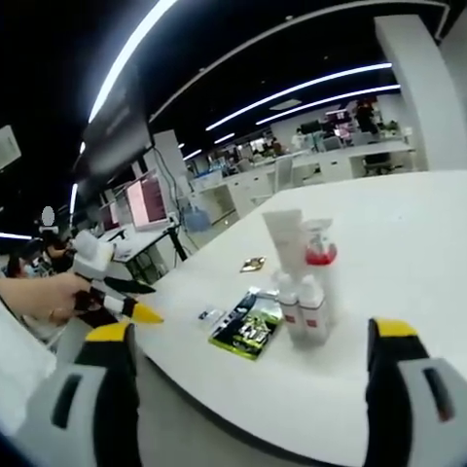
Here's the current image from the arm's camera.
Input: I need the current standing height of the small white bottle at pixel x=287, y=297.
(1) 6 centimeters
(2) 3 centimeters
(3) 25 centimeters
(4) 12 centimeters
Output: (4)
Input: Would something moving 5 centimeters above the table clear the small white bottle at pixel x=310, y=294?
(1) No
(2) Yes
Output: (1)
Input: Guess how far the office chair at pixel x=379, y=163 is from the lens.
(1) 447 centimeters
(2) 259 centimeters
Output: (2)
